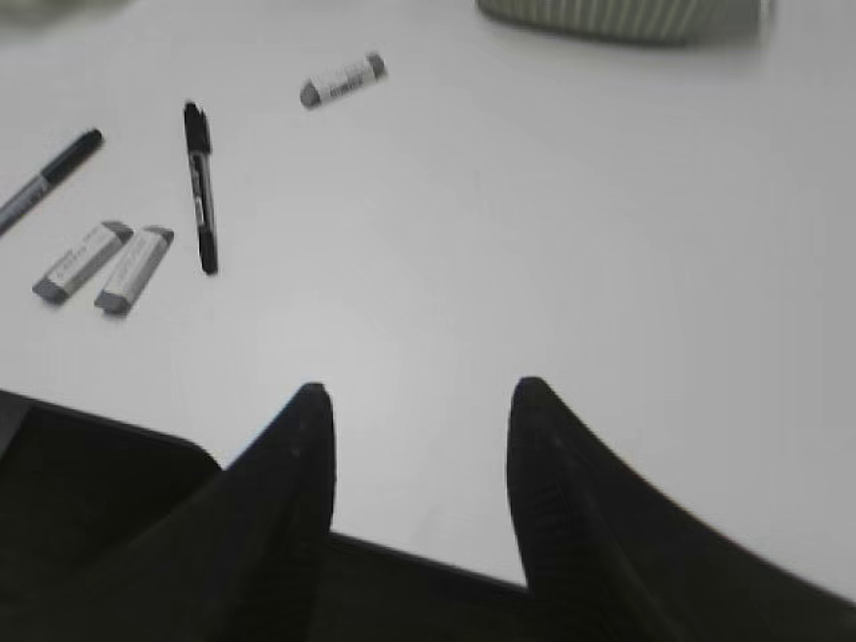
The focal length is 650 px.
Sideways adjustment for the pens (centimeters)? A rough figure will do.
13 left
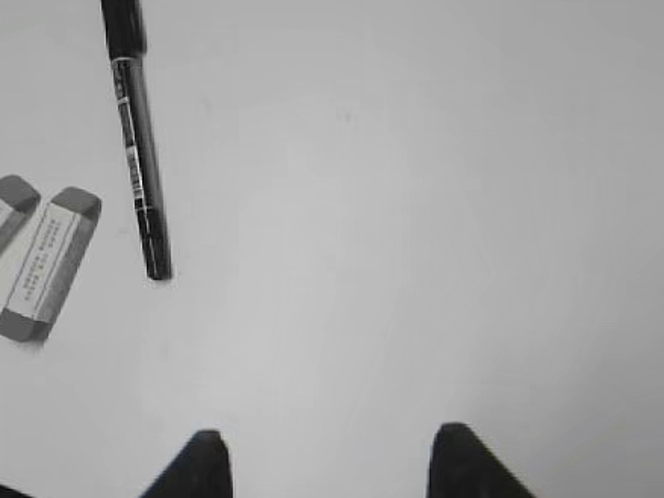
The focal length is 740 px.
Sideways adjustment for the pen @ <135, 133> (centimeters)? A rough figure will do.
7 left
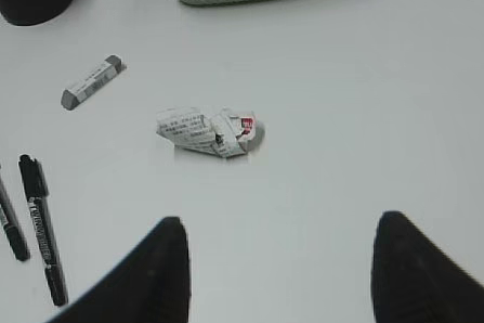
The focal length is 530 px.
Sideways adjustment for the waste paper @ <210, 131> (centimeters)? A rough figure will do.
5 left
